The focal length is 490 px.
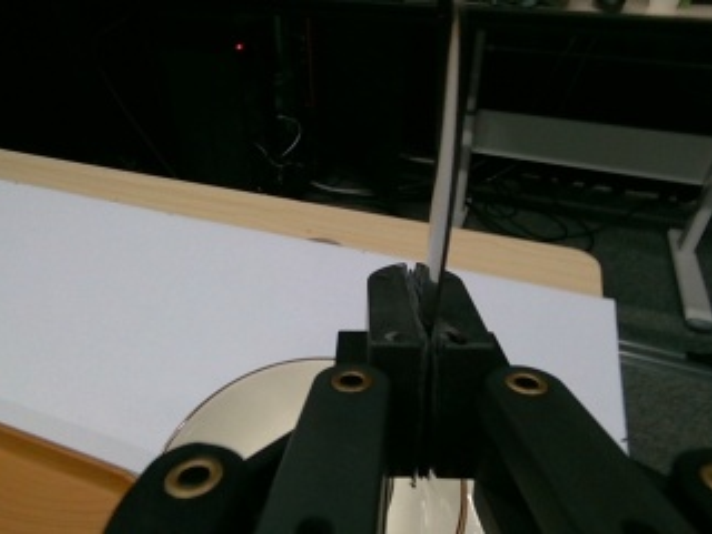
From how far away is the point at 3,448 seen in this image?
0.858ft

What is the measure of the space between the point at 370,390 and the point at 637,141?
1717 millimetres

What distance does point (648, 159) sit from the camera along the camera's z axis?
1.507m

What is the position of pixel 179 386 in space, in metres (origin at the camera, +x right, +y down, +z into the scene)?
(-0.111, 0.074, 0.303)

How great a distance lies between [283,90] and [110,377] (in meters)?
1.625

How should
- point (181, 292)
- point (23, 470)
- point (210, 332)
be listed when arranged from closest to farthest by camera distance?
point (23, 470), point (210, 332), point (181, 292)

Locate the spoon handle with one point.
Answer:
[443,143]

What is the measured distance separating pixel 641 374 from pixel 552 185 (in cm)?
103.4

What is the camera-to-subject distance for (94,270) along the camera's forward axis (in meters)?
0.400

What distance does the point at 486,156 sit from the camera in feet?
6.336

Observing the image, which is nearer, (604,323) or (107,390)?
(107,390)

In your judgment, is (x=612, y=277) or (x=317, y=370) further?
(x=612, y=277)

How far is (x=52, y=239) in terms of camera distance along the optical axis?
0.439m

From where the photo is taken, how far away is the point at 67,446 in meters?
0.270

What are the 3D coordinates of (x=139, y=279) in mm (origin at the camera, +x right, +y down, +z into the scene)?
(-175, 10, 391)

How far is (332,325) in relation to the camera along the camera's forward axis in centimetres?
34.5

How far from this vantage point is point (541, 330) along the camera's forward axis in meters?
0.340

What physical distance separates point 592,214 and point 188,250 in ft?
5.920
